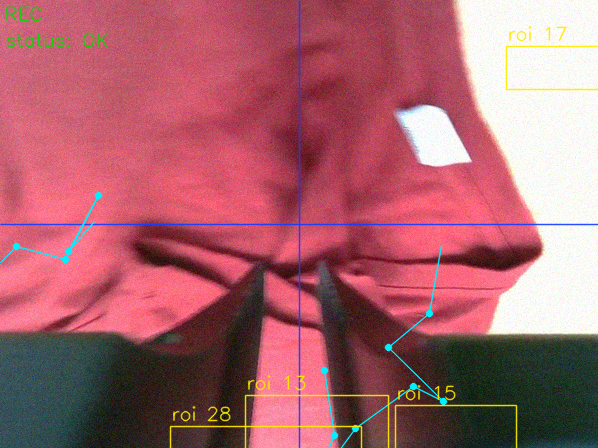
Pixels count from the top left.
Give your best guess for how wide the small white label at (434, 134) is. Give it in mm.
17
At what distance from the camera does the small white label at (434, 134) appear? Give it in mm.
147
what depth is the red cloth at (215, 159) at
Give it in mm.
143
